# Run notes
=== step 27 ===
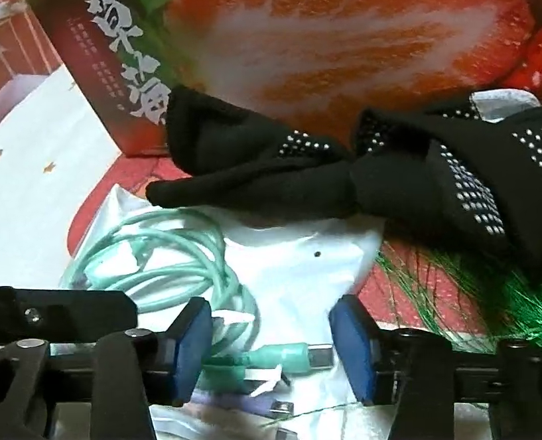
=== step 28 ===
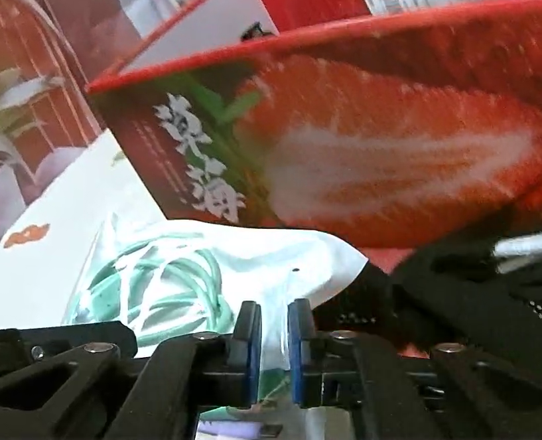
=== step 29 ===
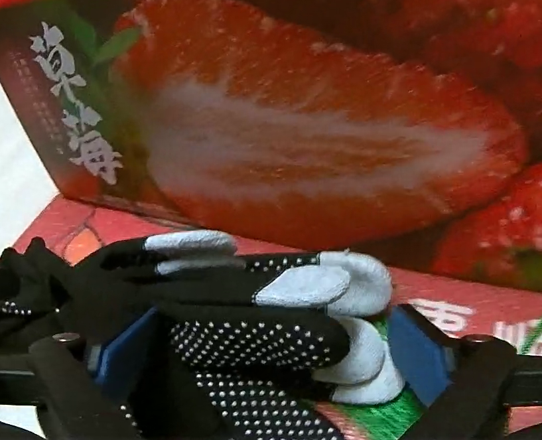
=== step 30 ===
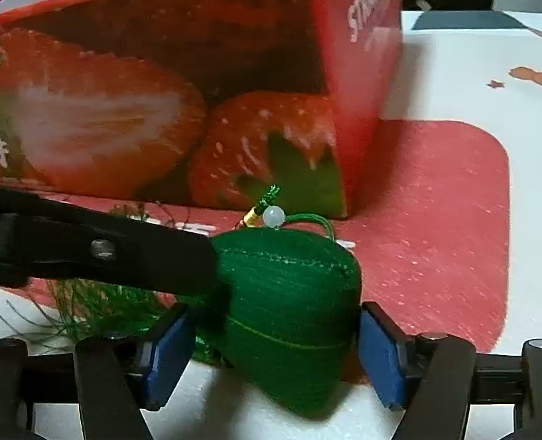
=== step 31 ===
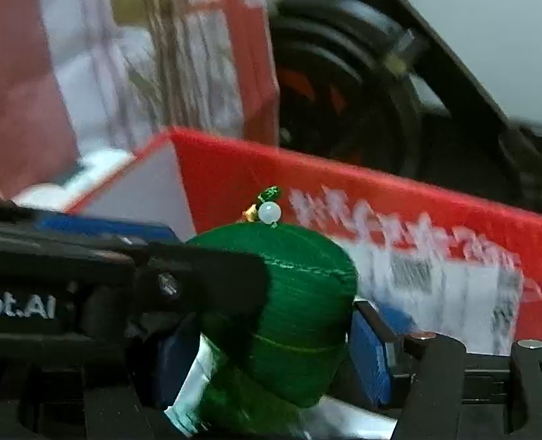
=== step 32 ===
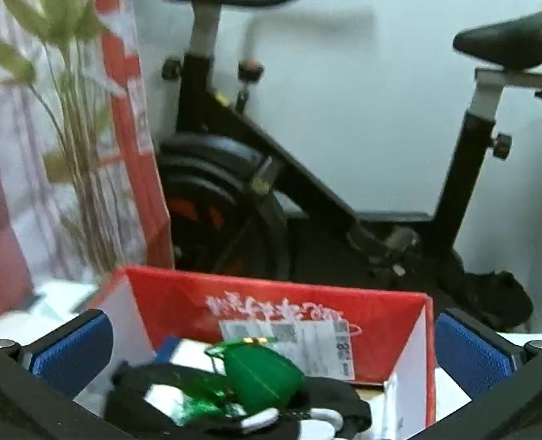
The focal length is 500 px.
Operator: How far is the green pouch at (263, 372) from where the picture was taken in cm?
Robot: 37.6 centimetres.
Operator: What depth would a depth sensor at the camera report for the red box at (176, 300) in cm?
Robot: 48.3 centimetres.
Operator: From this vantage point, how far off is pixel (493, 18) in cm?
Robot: 99.7 centimetres.
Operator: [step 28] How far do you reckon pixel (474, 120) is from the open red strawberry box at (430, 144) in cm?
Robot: 2.3 centimetres.
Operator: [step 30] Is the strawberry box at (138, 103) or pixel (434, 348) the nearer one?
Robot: Pixel (434, 348).
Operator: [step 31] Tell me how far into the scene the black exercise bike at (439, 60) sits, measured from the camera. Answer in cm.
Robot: 74.0 centimetres.
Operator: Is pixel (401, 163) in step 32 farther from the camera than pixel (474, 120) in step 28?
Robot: Yes.
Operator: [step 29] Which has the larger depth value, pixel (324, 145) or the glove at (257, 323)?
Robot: Pixel (324, 145).
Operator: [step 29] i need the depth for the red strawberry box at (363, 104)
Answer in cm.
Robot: 14.2 centimetres.
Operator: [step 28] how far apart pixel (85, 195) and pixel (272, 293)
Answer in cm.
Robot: 33.4 centimetres.
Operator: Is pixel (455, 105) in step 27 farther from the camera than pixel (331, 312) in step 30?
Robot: Yes.
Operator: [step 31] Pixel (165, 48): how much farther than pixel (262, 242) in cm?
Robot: 43.4 centimetres.
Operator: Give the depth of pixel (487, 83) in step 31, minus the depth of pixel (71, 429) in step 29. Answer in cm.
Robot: 88.5 centimetres.
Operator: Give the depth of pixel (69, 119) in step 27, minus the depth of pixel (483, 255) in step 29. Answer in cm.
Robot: 22.1 centimetres.
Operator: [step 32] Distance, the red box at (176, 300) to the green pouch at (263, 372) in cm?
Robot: 14.4 centimetres.
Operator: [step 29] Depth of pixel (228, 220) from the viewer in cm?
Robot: 21.5 centimetres.
